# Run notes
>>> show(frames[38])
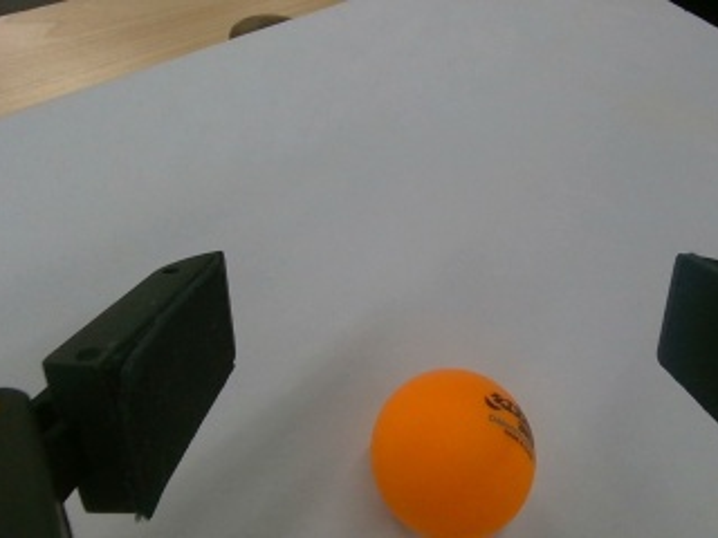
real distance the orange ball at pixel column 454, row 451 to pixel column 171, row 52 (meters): 0.257
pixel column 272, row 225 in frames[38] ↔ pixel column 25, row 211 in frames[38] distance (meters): 0.082
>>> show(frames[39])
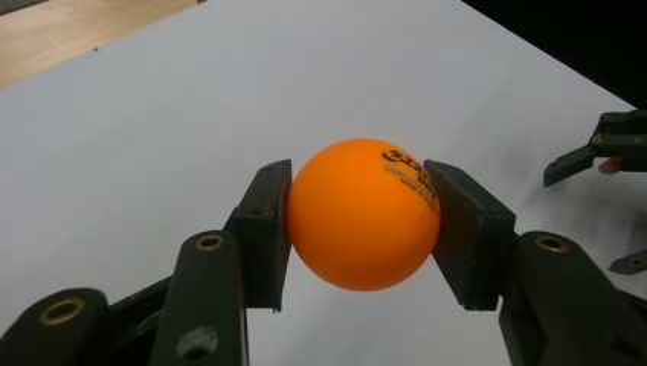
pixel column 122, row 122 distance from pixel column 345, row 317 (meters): 0.216
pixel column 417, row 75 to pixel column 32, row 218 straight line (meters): 0.343
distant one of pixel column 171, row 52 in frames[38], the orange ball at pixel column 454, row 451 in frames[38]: pixel column 171, row 52 in frames[38]
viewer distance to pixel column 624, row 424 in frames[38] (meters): 0.150
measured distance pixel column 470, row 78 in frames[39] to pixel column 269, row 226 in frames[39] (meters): 0.362
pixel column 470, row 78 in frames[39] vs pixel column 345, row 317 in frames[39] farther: pixel column 470, row 78 in frames[39]
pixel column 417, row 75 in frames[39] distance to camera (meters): 0.348
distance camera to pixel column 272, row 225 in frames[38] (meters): 0.180
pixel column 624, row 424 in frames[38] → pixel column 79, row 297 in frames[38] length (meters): 0.177
